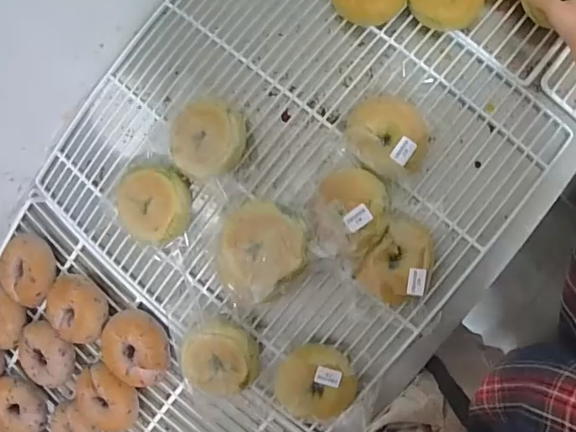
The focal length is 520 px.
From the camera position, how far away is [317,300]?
62.2 cm

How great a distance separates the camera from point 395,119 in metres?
0.589

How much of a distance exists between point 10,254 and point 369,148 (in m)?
0.525

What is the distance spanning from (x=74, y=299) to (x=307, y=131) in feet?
1.254

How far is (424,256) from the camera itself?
58.2 cm

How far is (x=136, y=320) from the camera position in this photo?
2.083 feet

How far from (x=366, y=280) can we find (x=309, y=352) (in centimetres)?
11.2

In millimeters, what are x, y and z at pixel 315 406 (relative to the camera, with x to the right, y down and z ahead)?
(30, 235, 605)

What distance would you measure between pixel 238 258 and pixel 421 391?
273mm

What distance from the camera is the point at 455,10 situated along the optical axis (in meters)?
0.567

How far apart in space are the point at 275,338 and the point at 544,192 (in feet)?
1.274

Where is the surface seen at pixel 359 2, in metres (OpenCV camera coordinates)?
(0.083, -0.265, 0.595)

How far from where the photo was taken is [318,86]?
0.643 metres

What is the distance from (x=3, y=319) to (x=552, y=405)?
2.368ft

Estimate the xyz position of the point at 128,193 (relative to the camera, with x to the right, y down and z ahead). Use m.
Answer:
(-0.205, -0.029, 0.639)

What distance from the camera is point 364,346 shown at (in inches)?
24.55

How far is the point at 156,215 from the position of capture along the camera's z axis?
0.624m

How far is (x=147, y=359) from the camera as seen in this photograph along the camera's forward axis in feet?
2.058
